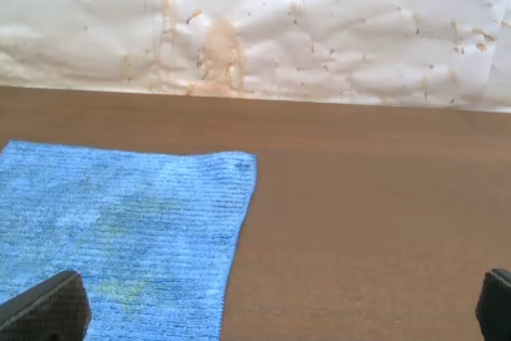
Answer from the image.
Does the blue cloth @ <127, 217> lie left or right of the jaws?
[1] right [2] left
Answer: 2
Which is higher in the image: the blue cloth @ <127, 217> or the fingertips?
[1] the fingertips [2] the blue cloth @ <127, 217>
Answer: 2
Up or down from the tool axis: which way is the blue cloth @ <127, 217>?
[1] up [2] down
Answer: 2
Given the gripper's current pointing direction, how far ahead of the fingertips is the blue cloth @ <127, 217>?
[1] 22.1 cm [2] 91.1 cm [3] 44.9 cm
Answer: 1
